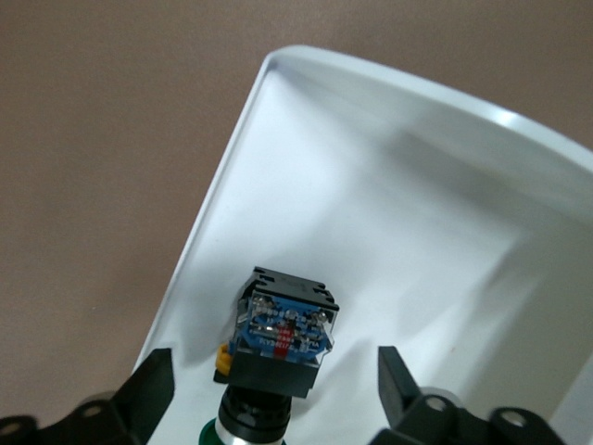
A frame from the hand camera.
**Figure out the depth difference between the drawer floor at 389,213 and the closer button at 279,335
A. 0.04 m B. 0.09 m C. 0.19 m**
A. 0.04 m

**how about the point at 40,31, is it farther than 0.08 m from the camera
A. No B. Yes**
B. Yes

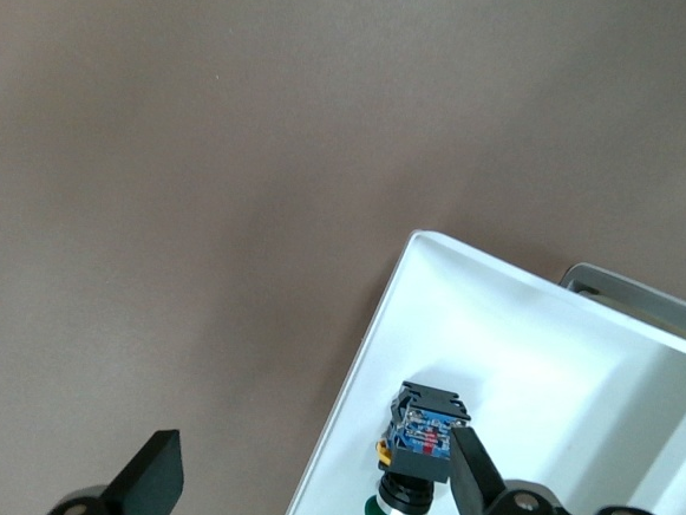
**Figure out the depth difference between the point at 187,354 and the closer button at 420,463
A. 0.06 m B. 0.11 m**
B. 0.11 m

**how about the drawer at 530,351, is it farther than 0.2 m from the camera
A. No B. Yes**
B. Yes

